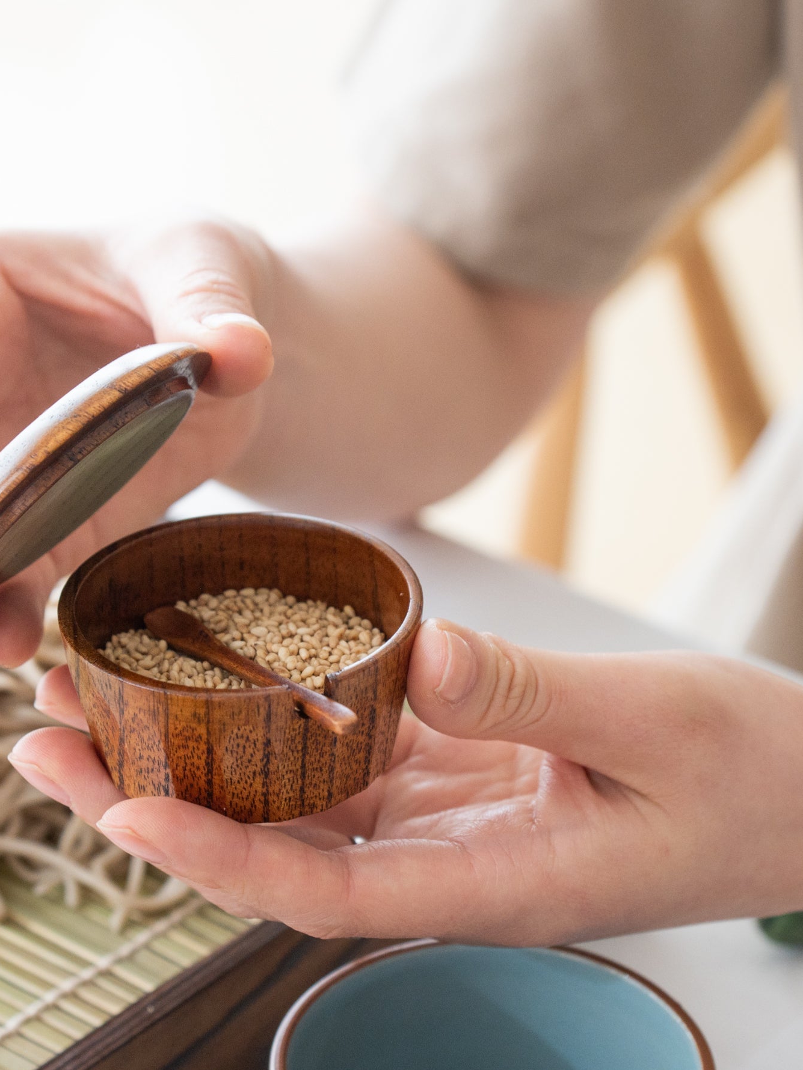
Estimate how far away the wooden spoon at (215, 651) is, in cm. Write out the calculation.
Edge pixels: (150, 611), (350, 731)
True size across the view ≈ 4.5 cm
Size in the image = sqrt((350 - 150)^2 + (731 - 611)^2) = 233 px
Focal length ≈ 3010 px
Depth = focal length * true size / size in the image = 3010 * 4.5 / 233 = 58.1 cm
